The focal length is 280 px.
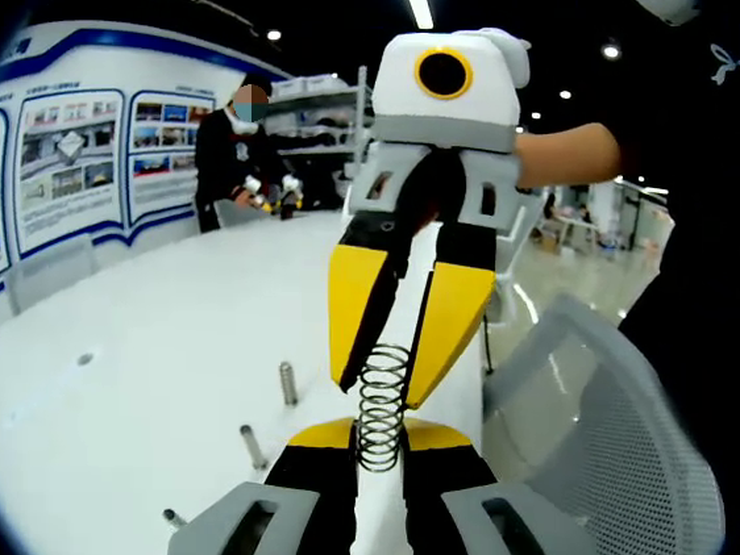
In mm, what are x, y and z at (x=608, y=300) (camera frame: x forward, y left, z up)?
(2194, -2585, -218)

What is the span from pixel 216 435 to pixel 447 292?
0.289 m

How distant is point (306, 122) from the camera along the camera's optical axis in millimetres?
3093

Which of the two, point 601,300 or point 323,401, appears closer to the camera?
point 323,401

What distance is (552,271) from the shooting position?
2966 millimetres

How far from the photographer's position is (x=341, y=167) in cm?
223.3

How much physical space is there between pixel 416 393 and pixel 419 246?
3.219 feet

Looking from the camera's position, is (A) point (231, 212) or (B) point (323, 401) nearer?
(B) point (323, 401)

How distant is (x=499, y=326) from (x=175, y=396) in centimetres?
107.8

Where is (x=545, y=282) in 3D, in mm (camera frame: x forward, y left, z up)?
(2593, -1899, -33)

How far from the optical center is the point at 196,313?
1.534ft

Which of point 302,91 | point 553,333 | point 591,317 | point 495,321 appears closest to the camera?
point 591,317

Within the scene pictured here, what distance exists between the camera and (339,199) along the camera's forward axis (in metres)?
2.243

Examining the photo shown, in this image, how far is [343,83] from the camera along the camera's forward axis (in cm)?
218.9

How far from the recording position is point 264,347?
15.52 inches

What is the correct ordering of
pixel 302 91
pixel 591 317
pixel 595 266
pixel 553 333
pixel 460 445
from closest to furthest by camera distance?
pixel 460 445 → pixel 591 317 → pixel 553 333 → pixel 302 91 → pixel 595 266

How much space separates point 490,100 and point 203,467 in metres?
0.358

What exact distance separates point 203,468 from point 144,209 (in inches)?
92.36

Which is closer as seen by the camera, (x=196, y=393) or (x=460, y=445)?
(x=460, y=445)

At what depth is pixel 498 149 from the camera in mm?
123

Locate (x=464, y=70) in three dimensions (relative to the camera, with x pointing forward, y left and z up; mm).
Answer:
(96, -43, 95)

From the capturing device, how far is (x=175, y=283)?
59.7cm

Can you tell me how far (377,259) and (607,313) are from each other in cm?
293.0
